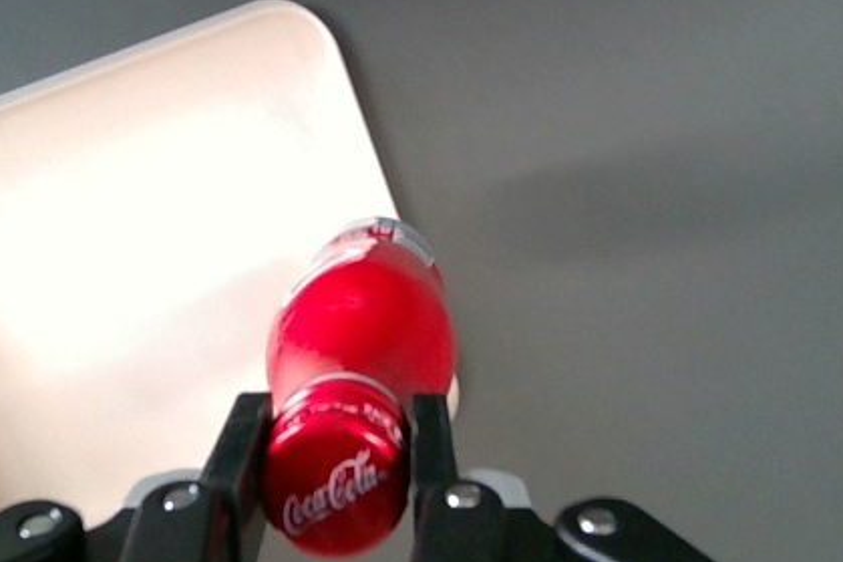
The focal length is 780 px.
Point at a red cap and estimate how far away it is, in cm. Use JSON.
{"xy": [336, 472], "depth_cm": 13.3}
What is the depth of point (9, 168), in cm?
43.7
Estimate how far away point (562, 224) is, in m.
0.43
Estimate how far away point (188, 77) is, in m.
0.43
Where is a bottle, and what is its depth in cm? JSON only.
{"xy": [363, 339], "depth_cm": 17.2}
